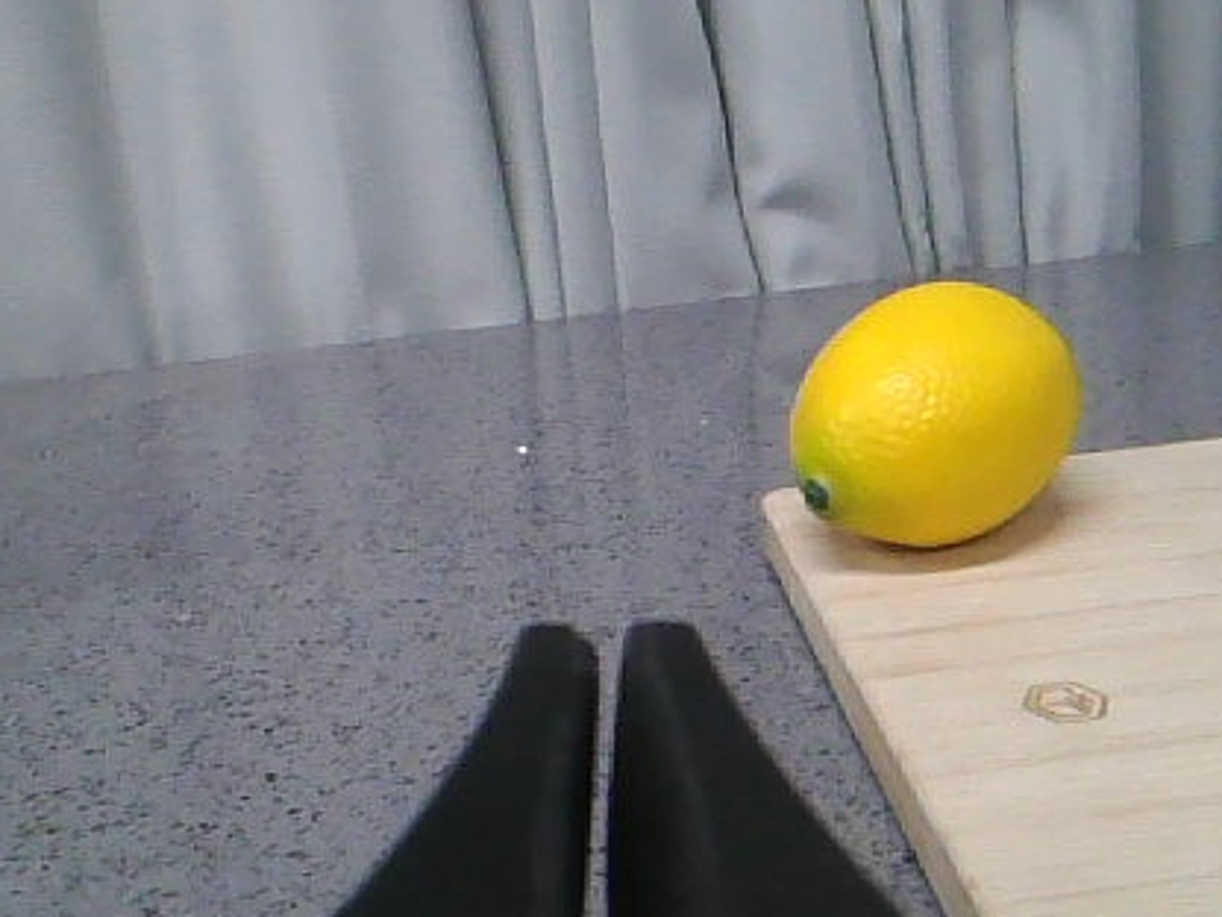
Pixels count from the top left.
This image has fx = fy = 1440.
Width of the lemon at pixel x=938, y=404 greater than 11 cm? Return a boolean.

false

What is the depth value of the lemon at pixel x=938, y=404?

359 mm

